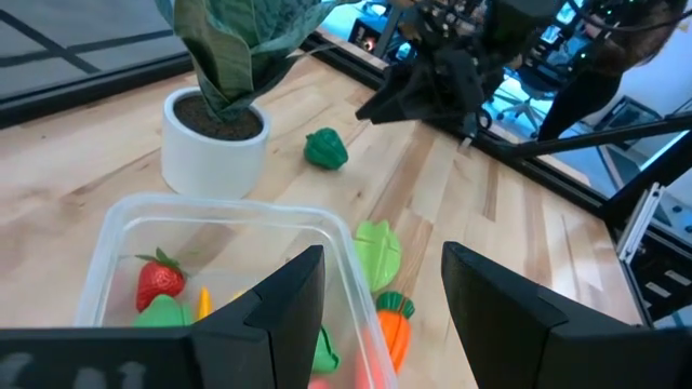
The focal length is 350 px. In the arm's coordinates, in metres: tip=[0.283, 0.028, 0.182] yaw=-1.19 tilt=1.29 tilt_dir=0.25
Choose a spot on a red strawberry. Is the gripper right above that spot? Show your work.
Red strawberry: pixel (158, 281)
Going straight down, the gripper lands: below the picture
Offset right in the picture ≈ -0.085 m
Offset up in the picture ≈ 0.077 m
Picture right, in the arm's axes = (cos(yaw), sin(yaw)) = (cos(-1.19), sin(-1.19)) = (0.372, -0.928)
Picture up, in the arm's axes = (-sin(yaw), cos(yaw)) = (0.928, 0.372)
Move = offset right · picture right + offset up · picture up = -0.085 · (0.372, -0.928) + 0.077 · (0.928, 0.372) = (0.040, 0.108) m
New position = tip + move = (0.283, 0.028) + (0.040, 0.108) = (0.323, 0.136) m
Length of the move = √(0.040² + 0.108²) = 0.115 m
Lined up (within 0.02 m)? 0.115 ≥ 0.02, so no
